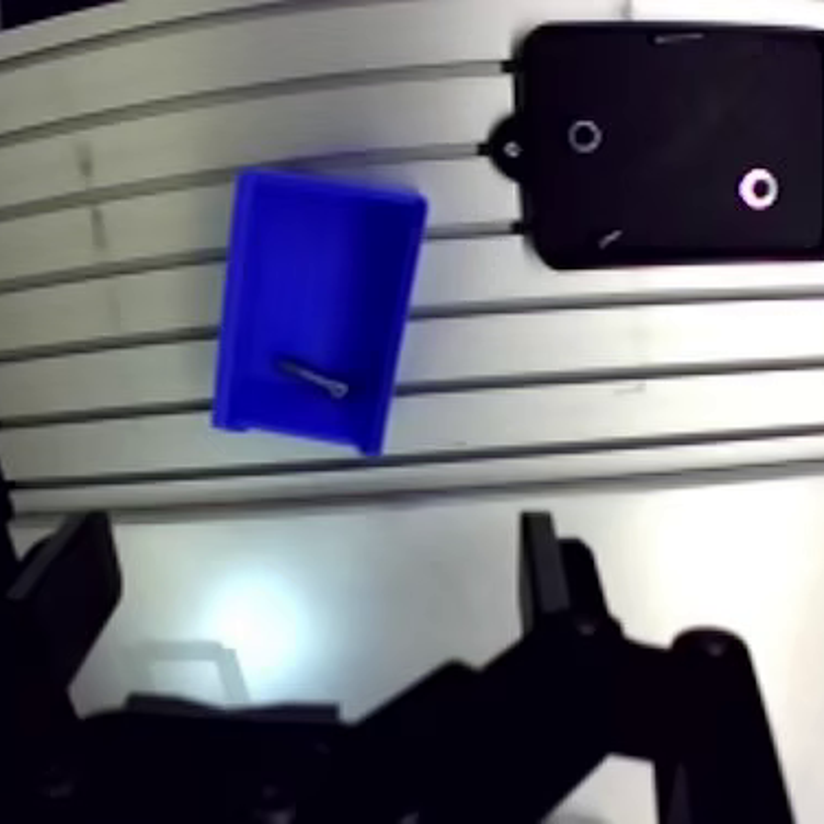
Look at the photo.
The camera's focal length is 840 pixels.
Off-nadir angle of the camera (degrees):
20°
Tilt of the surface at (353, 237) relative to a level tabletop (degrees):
4°
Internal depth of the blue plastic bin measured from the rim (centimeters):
7 centimeters
